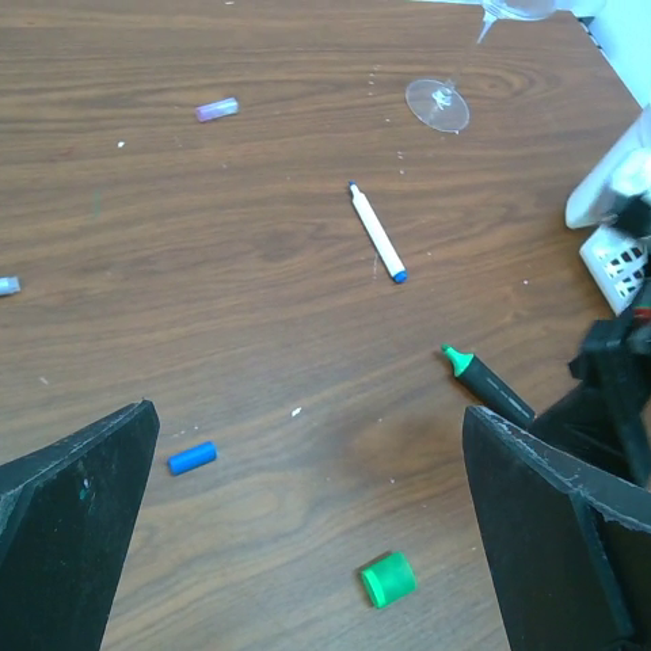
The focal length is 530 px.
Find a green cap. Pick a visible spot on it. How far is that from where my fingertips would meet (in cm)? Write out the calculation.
Where the fingertips would meet: pixel (307, 417), depth ≈ 14.8 cm
Green cap: pixel (389, 579), depth ≈ 35.1 cm
Forward = object depth - fingertip depth = 35.1 - 14.8 = 20.3 cm
Right of the fingertips ≈ 4.4 cm
Down from the fingertips ≈ 14.2 cm
Total distance = sqrt(forward^2 + right^2 + down^2) = sqrt(20.3^2 + 4.4^2 + 14.2^2) = 25.2 cm
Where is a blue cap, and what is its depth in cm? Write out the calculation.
Location: (200, 455)
Edges: (170, 467), (214, 449)
Size in the image = sqrt((214 - 170)^2 + (467 - 449)^2) = 48 px
Real size ≈ 3.0 cm
Distance = focal length * real size / size in the image = 530 * 3.0 / 48 = 33.1 cm
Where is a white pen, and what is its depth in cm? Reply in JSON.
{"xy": [369, 217], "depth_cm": 49.0}
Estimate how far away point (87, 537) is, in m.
0.106
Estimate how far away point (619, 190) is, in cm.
23.3
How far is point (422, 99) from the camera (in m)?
0.597
